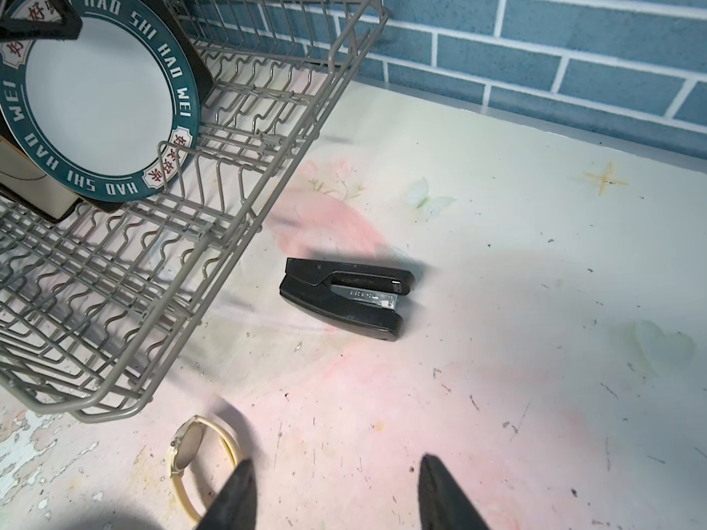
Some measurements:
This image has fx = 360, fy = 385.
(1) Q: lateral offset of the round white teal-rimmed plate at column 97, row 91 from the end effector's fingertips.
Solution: Maybe 21.8 centimeters to the left.
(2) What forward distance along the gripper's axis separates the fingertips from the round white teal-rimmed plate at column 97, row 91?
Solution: Looks like 30.5 centimeters.
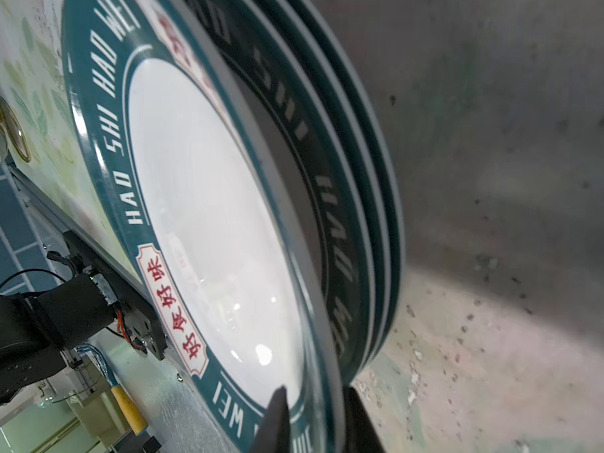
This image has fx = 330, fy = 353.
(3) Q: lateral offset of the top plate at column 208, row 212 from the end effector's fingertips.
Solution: Maybe 4.6 centimeters to the left.
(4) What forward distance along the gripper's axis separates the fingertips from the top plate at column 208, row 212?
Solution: Looks like 7.2 centimeters.
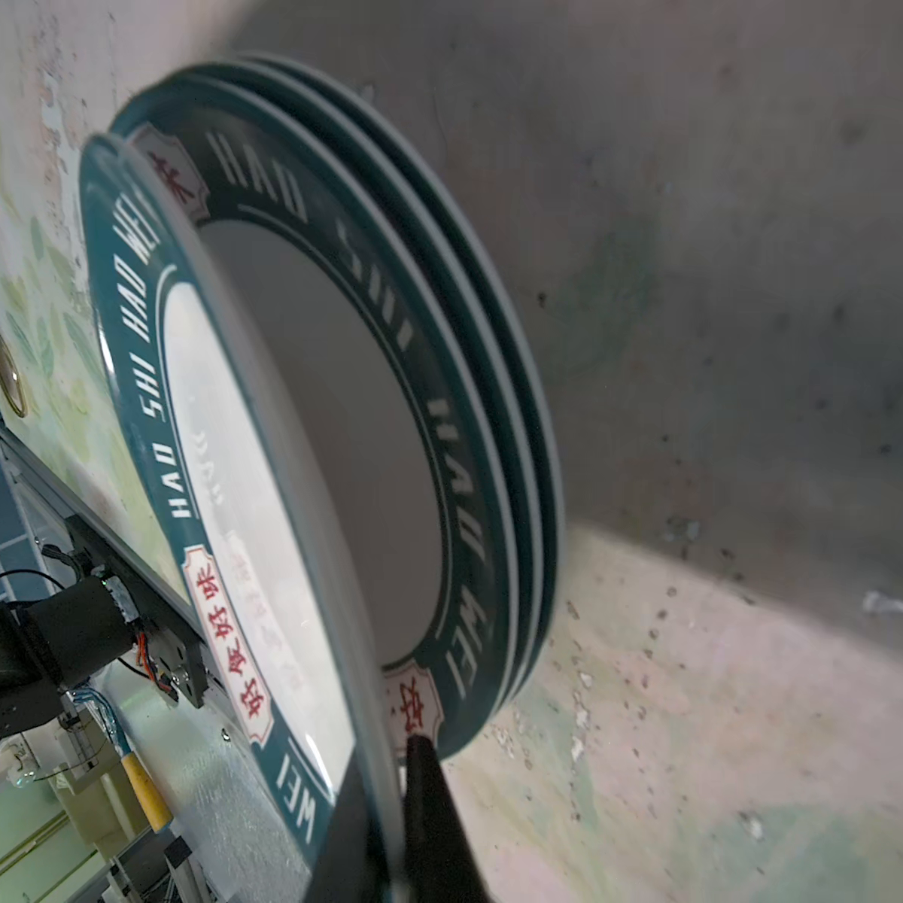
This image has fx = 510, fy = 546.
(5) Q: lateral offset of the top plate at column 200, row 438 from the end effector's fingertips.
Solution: Maybe 6.5 centimeters to the left.
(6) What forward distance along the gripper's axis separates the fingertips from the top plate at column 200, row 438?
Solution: Looks like 10.0 centimeters.
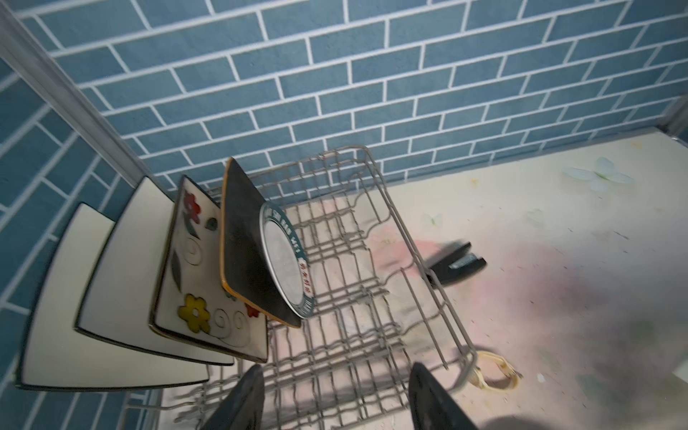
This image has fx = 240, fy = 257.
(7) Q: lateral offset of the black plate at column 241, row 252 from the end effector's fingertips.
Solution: Maybe 12.0 centimeters to the left.
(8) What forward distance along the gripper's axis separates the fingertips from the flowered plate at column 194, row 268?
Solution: Looks like 18.6 centimeters.
